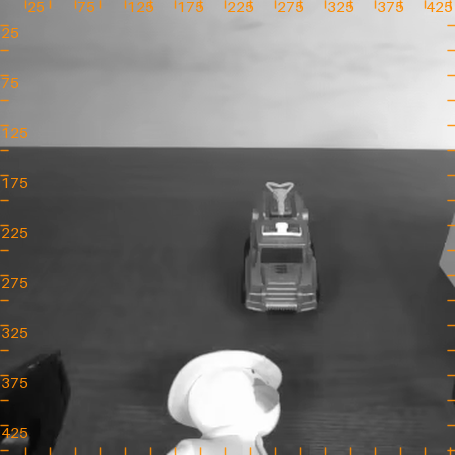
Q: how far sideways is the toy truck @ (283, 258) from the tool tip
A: 15 millimeters to the right
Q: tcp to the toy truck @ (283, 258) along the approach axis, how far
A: ~207 millimeters
